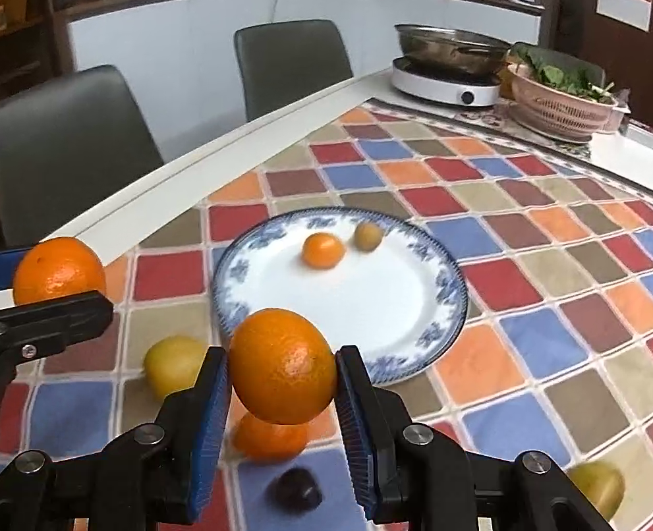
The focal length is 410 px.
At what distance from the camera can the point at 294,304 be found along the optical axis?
1.104 feet

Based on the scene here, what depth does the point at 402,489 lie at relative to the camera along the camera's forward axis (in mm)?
70

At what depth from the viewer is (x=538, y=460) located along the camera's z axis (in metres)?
0.068

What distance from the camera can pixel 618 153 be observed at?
0.692 m

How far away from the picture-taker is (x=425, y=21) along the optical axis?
1.682 m

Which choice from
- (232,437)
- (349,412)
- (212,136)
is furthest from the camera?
(212,136)

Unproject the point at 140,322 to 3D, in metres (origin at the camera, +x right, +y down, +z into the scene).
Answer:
(-0.155, 0.049, 0.313)

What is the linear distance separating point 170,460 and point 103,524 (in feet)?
0.076

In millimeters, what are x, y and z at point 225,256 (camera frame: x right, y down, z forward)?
(-91, -8, 361)

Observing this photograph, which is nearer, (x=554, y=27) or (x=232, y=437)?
(x=232, y=437)

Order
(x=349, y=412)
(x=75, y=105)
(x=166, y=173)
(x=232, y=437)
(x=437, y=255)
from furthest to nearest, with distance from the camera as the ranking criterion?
(x=75, y=105), (x=166, y=173), (x=437, y=255), (x=232, y=437), (x=349, y=412)

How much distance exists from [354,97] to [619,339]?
67.9 cm

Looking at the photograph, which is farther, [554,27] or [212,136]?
[554,27]

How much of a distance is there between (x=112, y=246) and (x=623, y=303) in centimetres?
55.2

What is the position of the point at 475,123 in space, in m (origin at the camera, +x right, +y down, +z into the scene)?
(0.294, -0.270, 0.719)

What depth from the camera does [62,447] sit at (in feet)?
0.710

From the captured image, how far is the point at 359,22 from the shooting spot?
1728mm

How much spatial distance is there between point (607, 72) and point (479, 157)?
1960 mm

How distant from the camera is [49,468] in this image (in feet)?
0.193

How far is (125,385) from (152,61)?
98.0 centimetres

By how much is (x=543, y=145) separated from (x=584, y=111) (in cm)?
10.9

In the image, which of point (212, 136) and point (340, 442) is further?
point (212, 136)

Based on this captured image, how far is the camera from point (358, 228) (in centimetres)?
38.8
